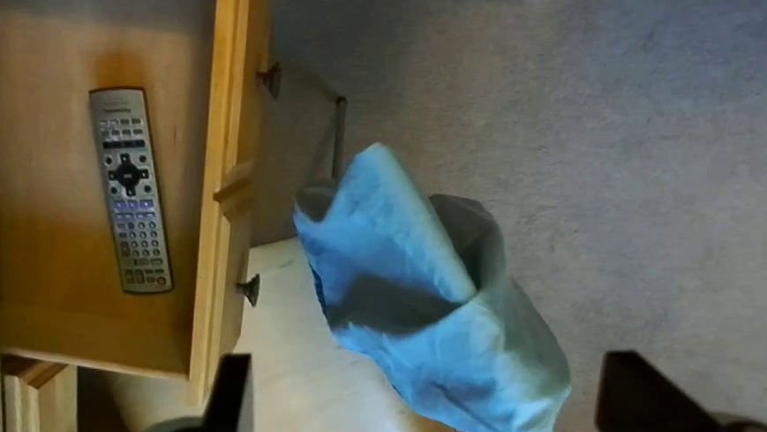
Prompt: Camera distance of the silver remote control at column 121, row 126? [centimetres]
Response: about 59.9 centimetres

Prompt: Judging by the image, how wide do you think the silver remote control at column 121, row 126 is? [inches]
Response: about 2.1 inches

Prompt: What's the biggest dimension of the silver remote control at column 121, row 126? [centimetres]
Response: about 20.0 centimetres

